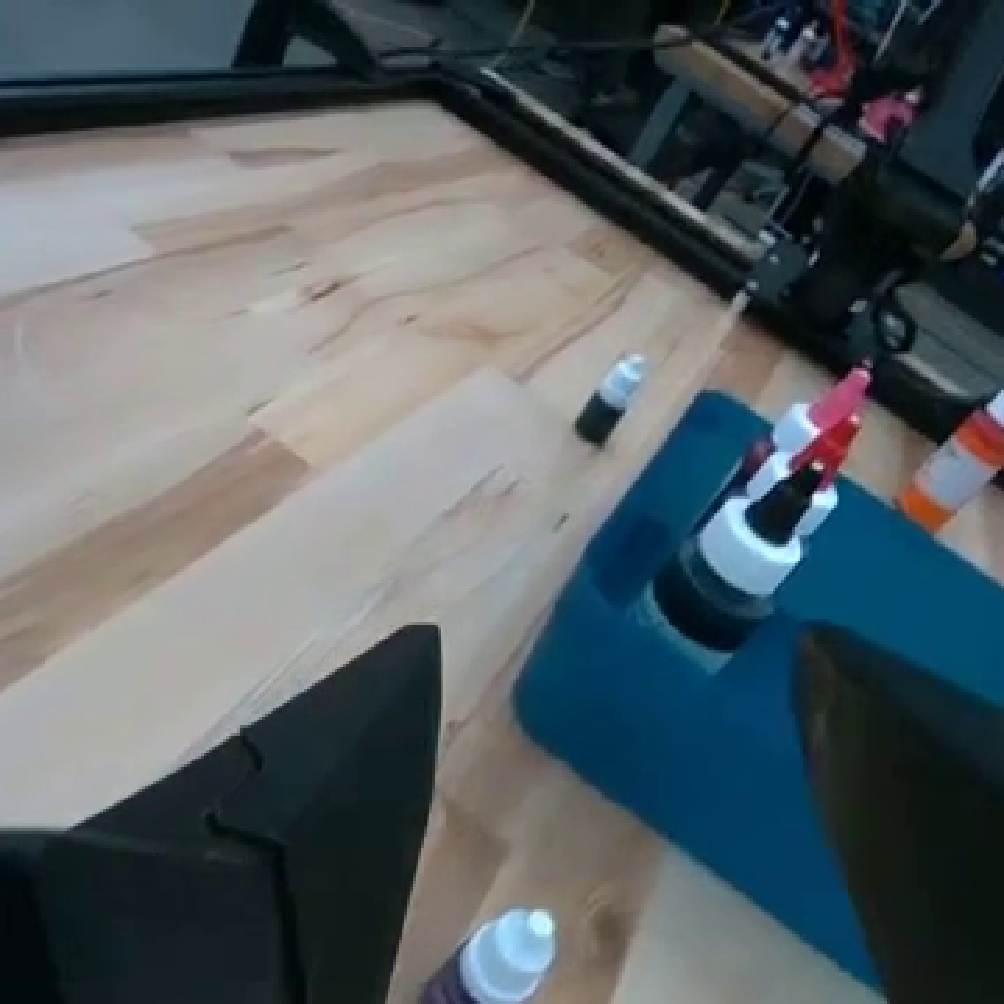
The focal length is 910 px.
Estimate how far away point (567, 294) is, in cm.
58.7
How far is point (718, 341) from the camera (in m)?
0.660
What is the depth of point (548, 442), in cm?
44.2
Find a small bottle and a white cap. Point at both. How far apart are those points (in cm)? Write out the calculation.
Small bottle: at (601, 414), depth ≈ 45.1 cm
White cap: at (508, 957), depth ≈ 19.8 cm
Offset across the image ≈ 15.1 cm
Depth offset = 45.1 − 19.8 = 25.3 cm
Distance = √(offset across the image² + depth offset²) = √(15.1² + 25.3²) = 29.5 cm
